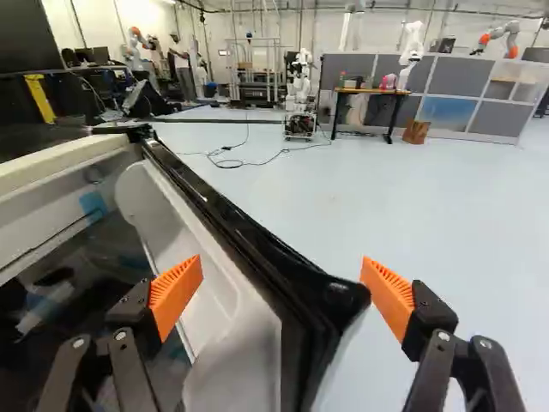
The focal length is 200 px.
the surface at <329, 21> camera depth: 246.2 in
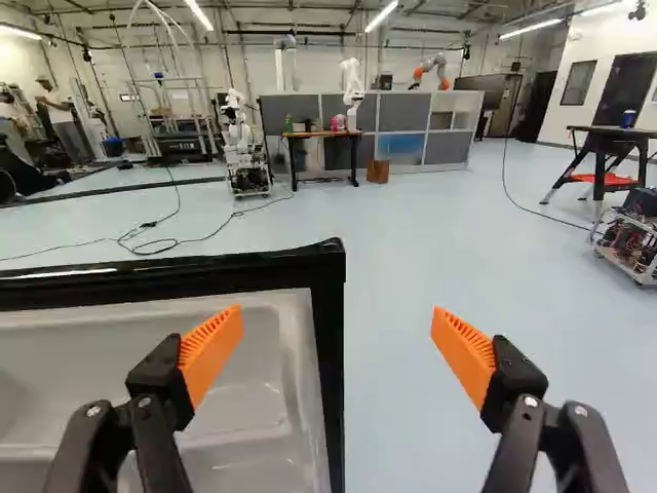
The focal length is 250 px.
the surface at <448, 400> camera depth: 35.9 in
